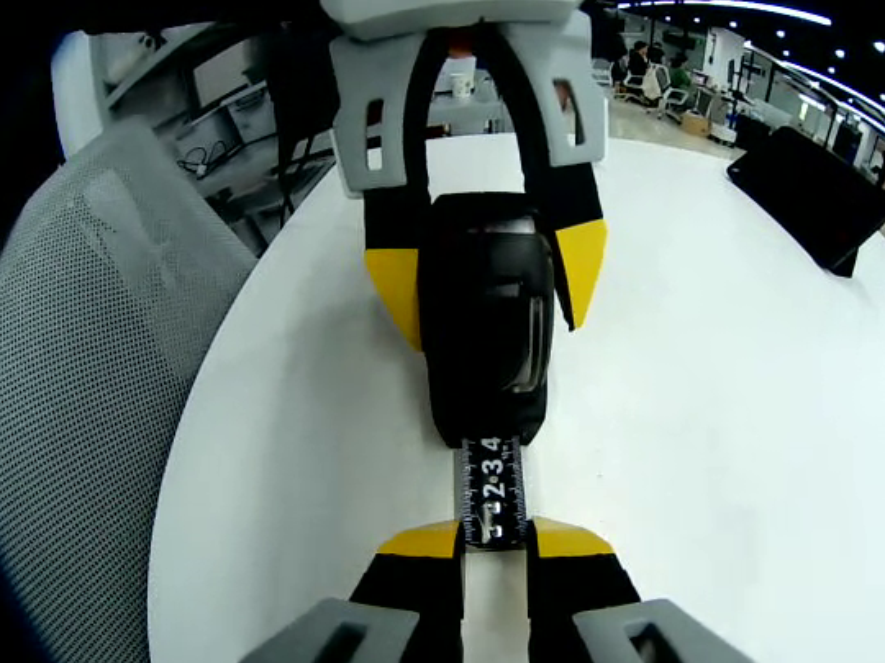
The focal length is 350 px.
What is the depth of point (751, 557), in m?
0.102
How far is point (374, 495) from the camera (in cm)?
13.3
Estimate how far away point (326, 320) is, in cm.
19.9
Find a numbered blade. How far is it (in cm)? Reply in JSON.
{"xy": [492, 485], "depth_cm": 12.4}
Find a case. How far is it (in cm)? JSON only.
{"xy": [489, 326], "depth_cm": 10.4}
